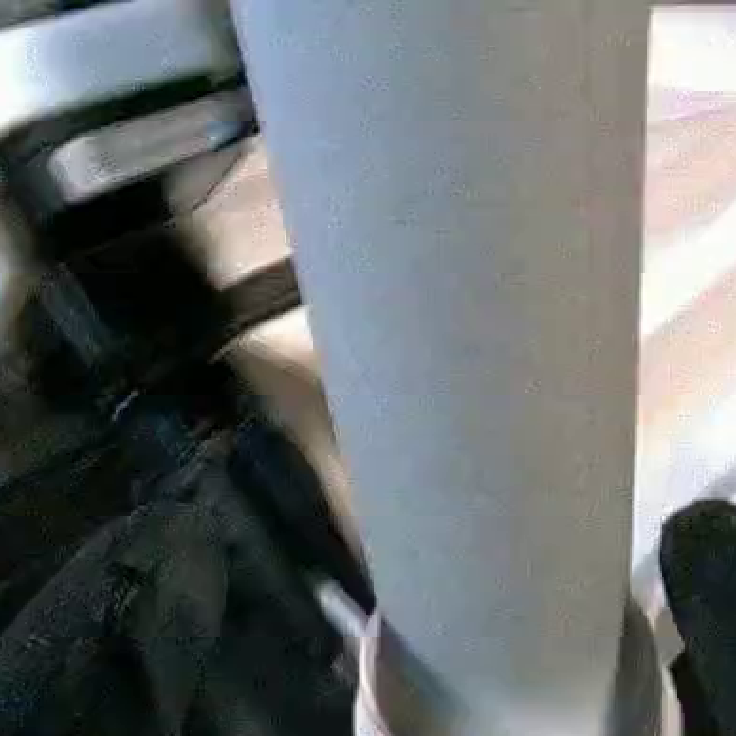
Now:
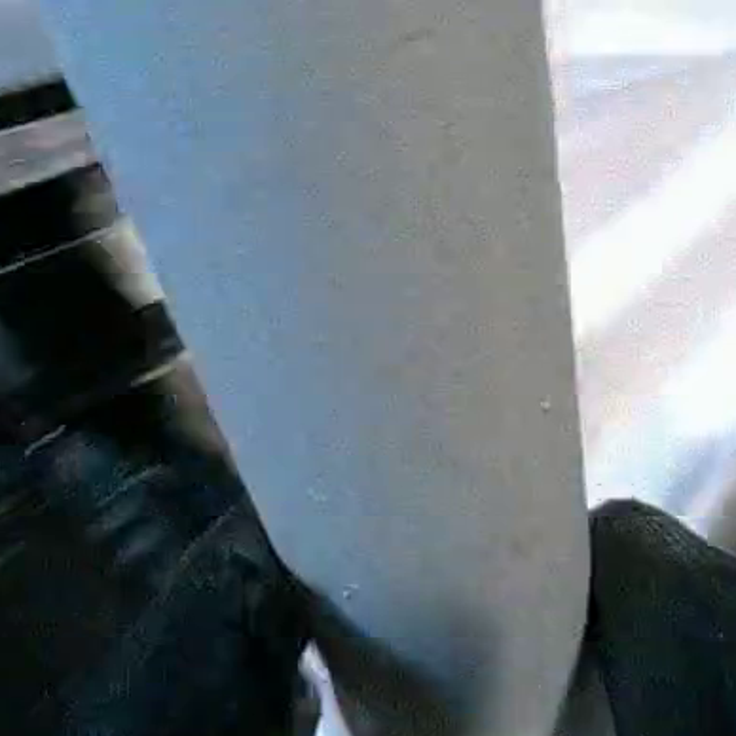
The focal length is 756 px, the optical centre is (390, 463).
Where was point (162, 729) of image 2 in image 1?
on the gripper
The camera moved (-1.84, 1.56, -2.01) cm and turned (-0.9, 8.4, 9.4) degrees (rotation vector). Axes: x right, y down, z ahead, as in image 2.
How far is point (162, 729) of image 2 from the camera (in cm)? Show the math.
Match in image 1: it moves with the camera, so can't triangulate
Estimated depth ≈ 6.8 cm
